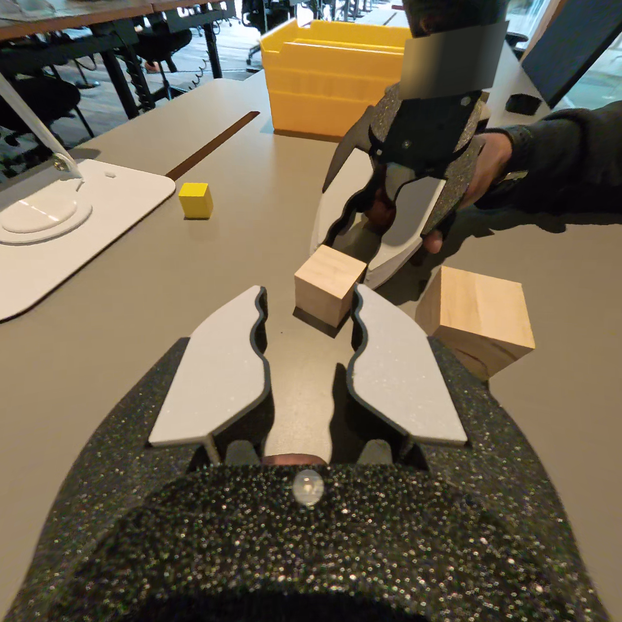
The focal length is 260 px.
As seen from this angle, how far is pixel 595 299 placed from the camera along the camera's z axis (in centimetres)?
23.2

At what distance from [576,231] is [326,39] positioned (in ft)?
1.68

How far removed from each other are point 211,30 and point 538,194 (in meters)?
3.23

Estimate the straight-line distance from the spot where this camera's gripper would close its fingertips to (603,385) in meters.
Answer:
0.22

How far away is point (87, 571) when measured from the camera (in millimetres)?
40

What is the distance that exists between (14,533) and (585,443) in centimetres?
31.6

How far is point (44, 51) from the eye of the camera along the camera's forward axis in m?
1.14

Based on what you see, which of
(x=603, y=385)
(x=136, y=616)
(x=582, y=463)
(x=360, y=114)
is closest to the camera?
(x=136, y=616)

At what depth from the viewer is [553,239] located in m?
0.28

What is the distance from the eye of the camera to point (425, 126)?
177mm

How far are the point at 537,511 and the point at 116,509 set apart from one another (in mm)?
81

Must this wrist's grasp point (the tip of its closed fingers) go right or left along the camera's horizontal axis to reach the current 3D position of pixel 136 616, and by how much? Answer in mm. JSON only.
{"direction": "left", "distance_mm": 24}

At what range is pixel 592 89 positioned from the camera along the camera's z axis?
10.487 ft

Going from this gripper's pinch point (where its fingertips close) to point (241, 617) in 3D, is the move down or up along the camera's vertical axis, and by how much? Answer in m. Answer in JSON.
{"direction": "down", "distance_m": 0.052}

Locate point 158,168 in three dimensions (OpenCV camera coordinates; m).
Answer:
(-0.197, -0.185, 0.339)

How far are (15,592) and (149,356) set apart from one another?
0.383 feet

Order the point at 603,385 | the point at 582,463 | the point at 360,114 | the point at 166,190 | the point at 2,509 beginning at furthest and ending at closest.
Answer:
1. the point at 360,114
2. the point at 166,190
3. the point at 603,385
4. the point at 582,463
5. the point at 2,509

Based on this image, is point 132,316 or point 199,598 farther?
point 132,316

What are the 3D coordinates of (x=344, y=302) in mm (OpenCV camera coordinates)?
(24, -6, 186)

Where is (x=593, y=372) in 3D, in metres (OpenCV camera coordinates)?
(0.206, 0.044, 0.190)

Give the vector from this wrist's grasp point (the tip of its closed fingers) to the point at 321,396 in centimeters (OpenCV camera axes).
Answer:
(0.7, 6.6, 2.8)

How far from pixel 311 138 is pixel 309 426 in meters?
0.43

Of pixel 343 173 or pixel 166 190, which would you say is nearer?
pixel 343 173

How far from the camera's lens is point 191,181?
0.32m

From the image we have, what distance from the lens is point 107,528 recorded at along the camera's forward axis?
0.156 feet

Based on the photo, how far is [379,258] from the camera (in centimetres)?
18.7

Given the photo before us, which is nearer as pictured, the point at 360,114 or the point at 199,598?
the point at 199,598
